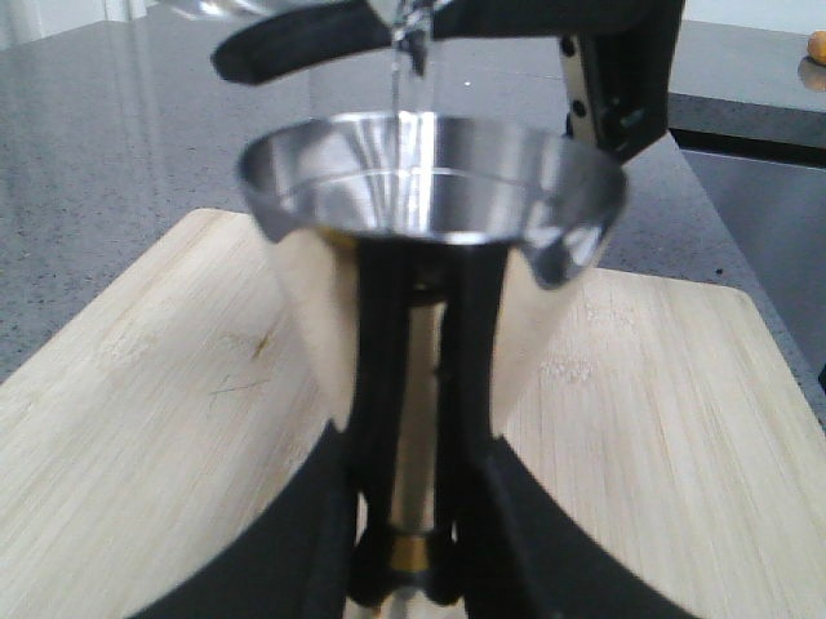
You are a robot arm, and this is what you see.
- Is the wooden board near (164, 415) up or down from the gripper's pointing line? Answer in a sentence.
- To aim directly at the wooden board near (164, 415), the end effector must shift, in its own frame, down.
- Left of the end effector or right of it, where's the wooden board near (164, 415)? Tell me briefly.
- Left, judging by the image.
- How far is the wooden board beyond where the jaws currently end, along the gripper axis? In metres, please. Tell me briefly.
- 0.082 m along the approach axis.
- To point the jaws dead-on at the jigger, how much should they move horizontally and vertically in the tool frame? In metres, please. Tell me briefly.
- 0.002 m right and 0.055 m up in the gripper's frame.
